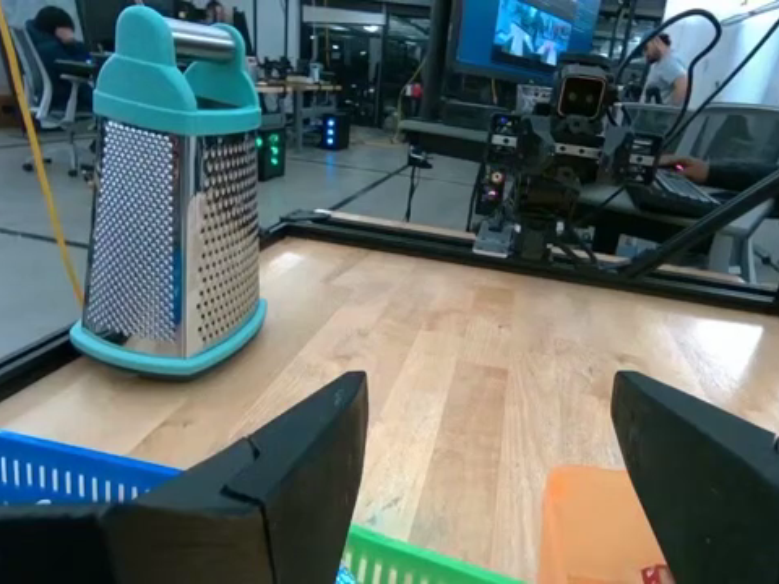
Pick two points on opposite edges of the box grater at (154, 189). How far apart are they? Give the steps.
Physical size ≈ 11.7 cm
Edge pixels: (94, 184), (257, 200)
Size in pixels = √((257 − 94)² + (200 − 184)²) = 164 px
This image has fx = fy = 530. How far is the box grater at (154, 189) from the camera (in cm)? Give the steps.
Distance = focal length × physical size ÷ size in pixels = 530 × 11.7 ÷ 164 = 37.8 cm
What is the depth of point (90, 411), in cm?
36.8
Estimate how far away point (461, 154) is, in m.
1.192
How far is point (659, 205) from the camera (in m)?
0.942
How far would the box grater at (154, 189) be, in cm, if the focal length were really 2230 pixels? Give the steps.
Distance = focal length × physical size ÷ size in pixels = 2230 × 11.7 ÷ 164 = 159.1 cm
